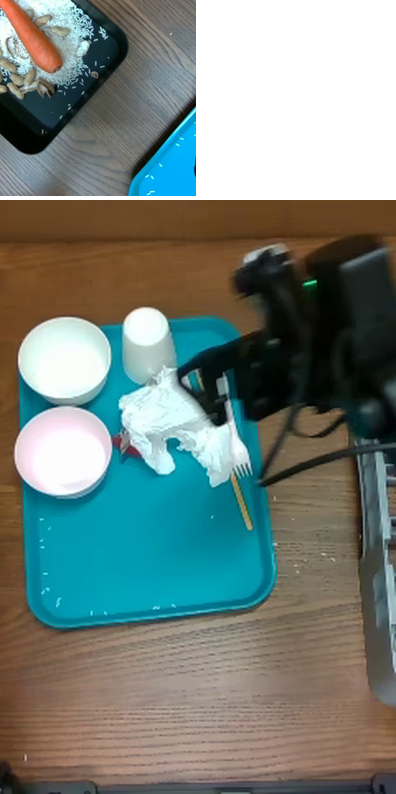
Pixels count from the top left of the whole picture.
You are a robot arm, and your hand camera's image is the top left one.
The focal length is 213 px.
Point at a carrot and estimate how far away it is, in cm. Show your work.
Pixel: (26, 28)
Edges: (17, 34), (34, 21)
Span in the image = √((34 - 17)² + (34 - 21)²) = 21 px
Actual span ≈ 2.5 cm
Depth = focal length · actual span / span in the image = 213 · 2.5 / 21 = 25.4 cm
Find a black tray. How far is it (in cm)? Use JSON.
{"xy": [82, 100], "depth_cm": 27.5}
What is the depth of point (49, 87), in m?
0.274
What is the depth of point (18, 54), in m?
0.274
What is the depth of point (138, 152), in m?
0.278
